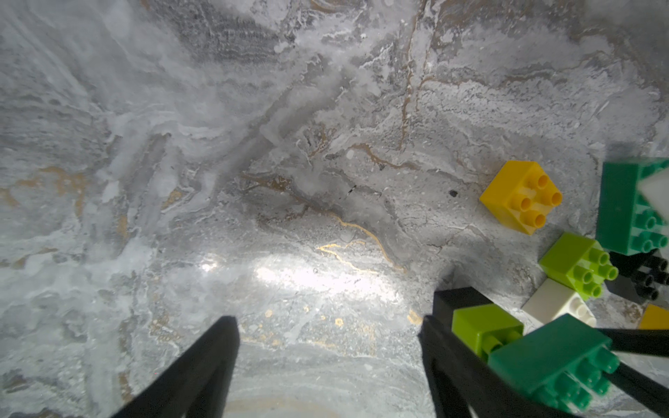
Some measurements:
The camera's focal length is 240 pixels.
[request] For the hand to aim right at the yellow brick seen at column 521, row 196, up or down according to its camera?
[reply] up
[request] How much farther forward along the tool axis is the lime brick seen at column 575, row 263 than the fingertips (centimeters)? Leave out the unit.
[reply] 6.4
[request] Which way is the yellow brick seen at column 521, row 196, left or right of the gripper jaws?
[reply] right
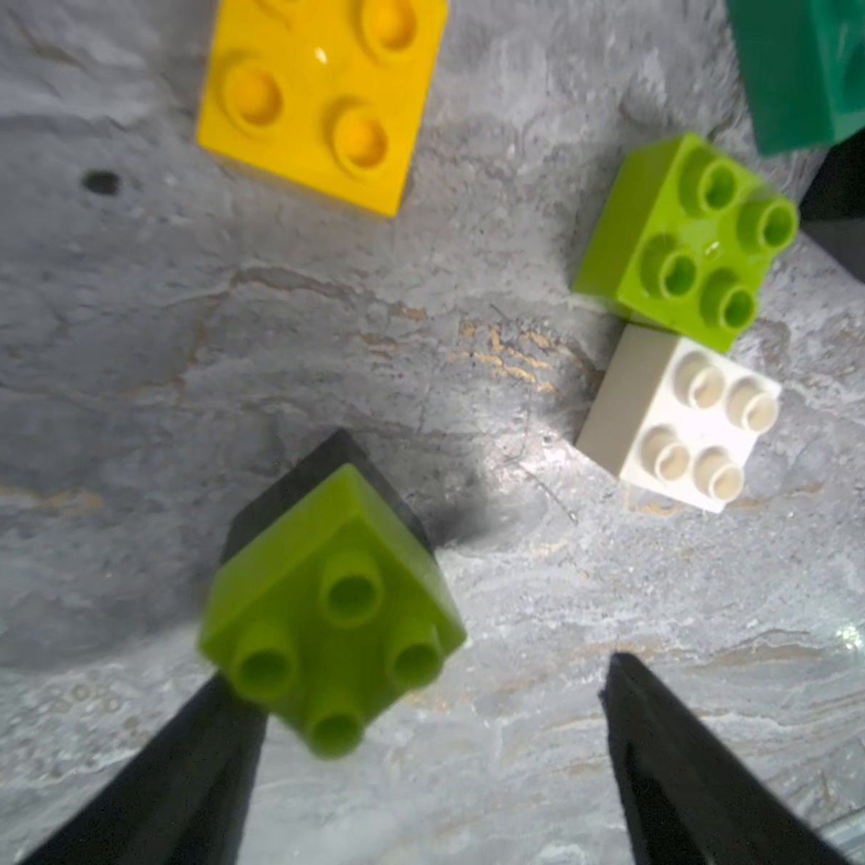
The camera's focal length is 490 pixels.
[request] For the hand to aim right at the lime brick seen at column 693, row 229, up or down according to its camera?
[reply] up
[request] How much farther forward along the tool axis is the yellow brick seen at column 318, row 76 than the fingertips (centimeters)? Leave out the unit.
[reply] 2.4
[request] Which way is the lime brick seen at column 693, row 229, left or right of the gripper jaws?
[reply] right
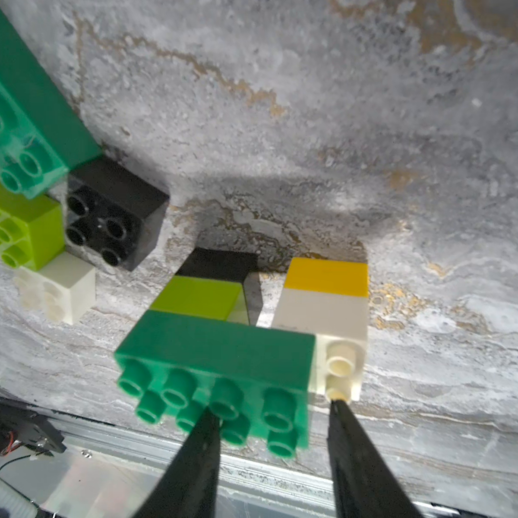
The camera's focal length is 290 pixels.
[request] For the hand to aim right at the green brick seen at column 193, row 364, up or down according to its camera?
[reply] up
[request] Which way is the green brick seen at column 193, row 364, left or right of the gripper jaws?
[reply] left
